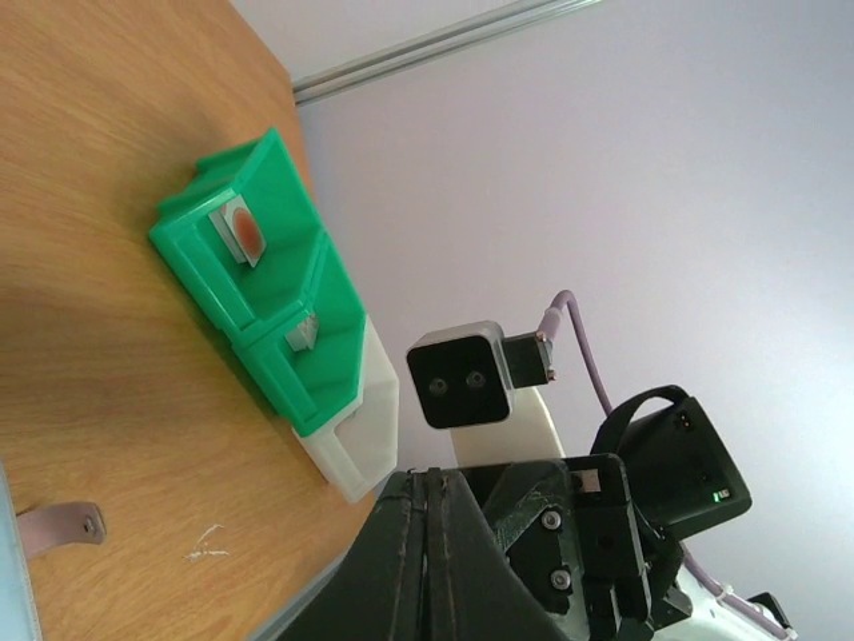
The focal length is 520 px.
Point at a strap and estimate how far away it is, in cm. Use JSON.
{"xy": [51, 526], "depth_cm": 25.5}
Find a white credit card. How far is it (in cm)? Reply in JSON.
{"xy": [235, 223], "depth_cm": 50.5}
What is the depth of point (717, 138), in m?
0.719
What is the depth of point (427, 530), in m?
0.073
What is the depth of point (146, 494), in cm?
33.2
